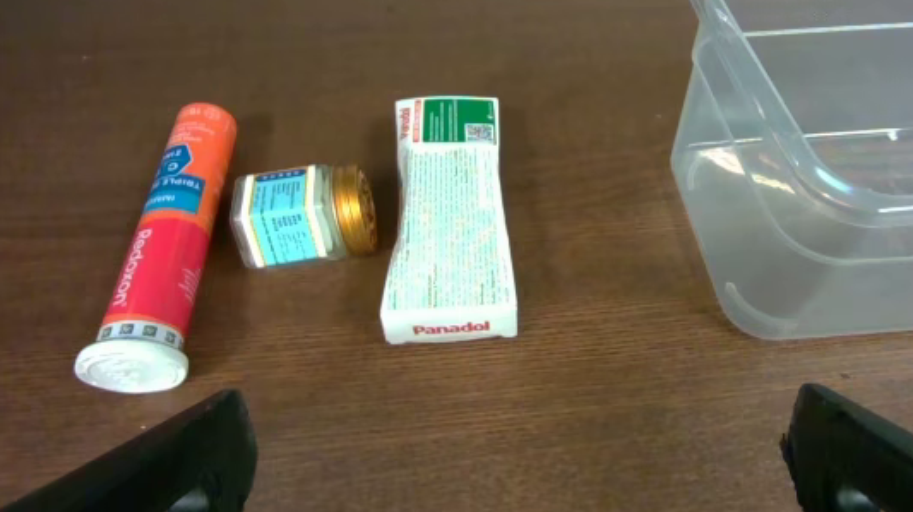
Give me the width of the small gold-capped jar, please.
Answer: Edge to edge, the small gold-capped jar spans 38 mm.
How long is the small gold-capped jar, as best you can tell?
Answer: The estimated length of the small gold-capped jar is 55 mm.
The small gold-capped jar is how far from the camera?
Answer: As far as I can tell, the small gold-capped jar is 220 mm from the camera.
